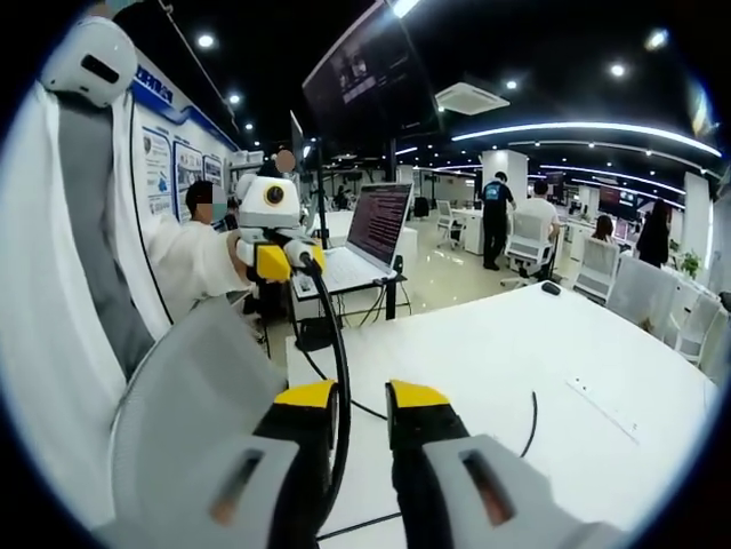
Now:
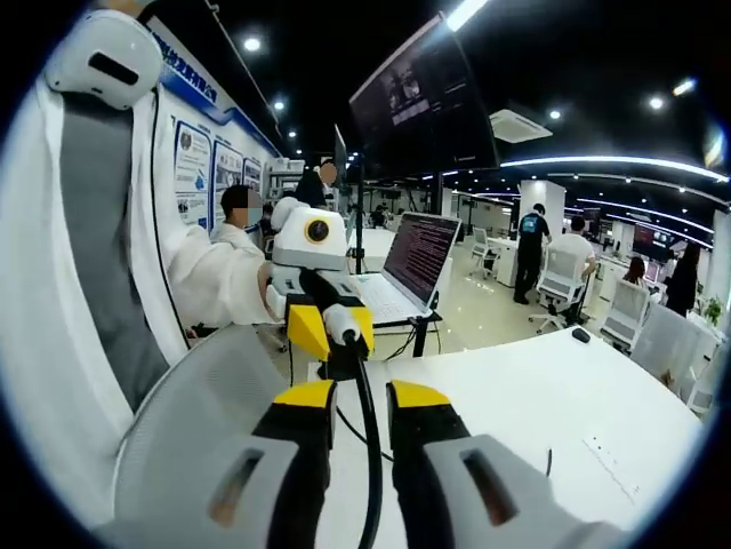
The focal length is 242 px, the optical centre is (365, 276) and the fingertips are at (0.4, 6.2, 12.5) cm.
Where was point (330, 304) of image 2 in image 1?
[289, 241]
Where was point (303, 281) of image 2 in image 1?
[266, 235]
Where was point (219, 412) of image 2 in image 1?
[206, 386]
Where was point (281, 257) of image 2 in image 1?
[246, 220]
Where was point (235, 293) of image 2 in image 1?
[209, 265]
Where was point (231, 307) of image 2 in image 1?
[205, 277]
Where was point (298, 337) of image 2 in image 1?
[266, 269]
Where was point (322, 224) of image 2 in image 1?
[278, 189]
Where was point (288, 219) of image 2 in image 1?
[249, 189]
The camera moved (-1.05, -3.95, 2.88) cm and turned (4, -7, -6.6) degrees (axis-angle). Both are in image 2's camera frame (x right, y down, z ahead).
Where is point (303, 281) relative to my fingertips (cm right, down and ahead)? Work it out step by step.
Match in image 1: (266, 235)
Lens distortion: too large to triangulate
Estimated depth ≈ 23.3 cm
Right of the camera ≈ -6.1 cm
Down from the camera ≈ 0.6 cm
Offset = (right, down, depth) - fingertips = (-6.1, 0.6, 23.3) - (0.4, 6.2, 12.5) = (-6.5, -5.6, 10.8) cm
If I closed now, would that point be between the fingertips? no
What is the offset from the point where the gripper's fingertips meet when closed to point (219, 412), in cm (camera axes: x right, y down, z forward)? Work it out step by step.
Match in image 1: (206, 386)
Lens distortion: too large to triangulate
Estimated depth ≈ 24.5 cm
Right of the camera ≈ -19.8 cm
Down from the camera ≈ 18.5 cm
Offset = (right, down, depth) - fingertips = (-19.8, 18.5, 24.5) - (0.4, 6.2, 12.5) = (-20.2, 12.3, 12.0) cm
If I closed now, would that point be between the fingertips? no
